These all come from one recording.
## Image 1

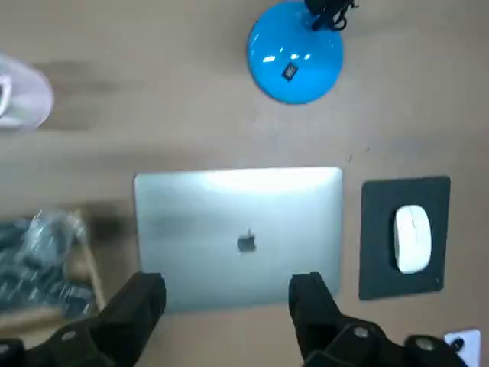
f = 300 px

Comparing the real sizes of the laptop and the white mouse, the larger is the laptop.
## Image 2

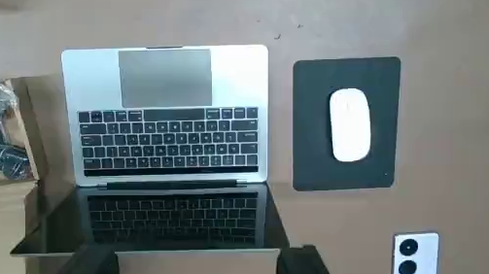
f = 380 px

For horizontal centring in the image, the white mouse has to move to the left.
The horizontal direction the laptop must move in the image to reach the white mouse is right.
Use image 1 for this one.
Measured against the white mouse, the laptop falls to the left in the image.
